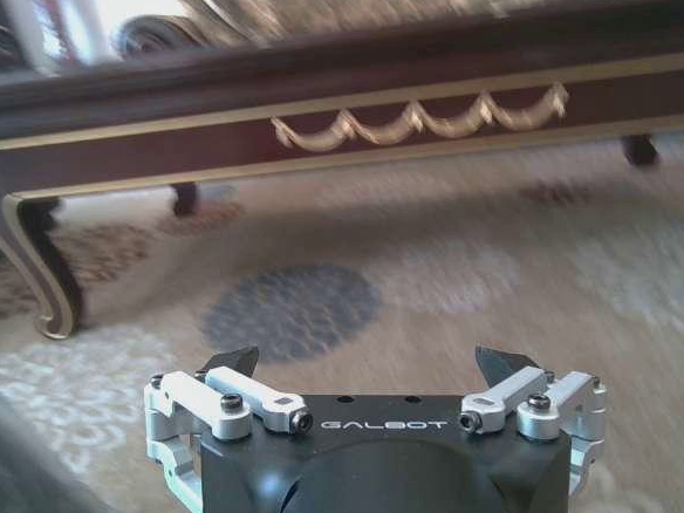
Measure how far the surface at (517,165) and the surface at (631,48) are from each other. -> about 99.4 cm
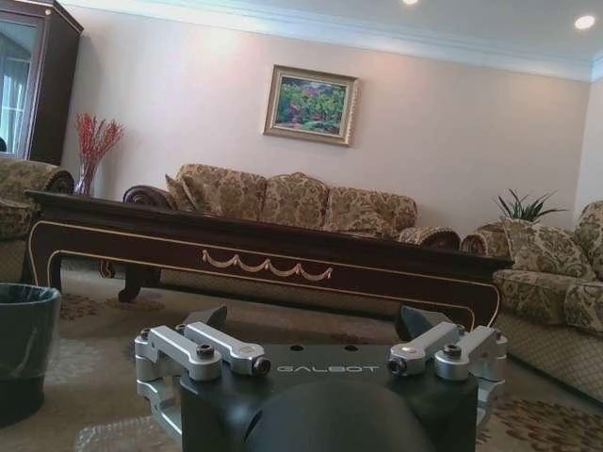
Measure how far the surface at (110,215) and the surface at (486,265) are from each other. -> about 131.3 cm
